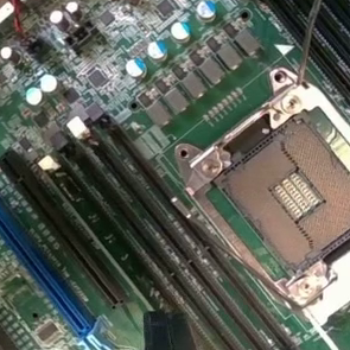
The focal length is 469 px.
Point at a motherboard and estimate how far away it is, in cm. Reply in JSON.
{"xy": [141, 96], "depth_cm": 22.3}
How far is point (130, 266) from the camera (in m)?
0.22
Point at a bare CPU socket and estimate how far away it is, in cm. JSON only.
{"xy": [299, 195], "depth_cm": 21.6}
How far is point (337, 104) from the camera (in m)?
0.21
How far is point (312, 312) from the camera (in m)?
0.21
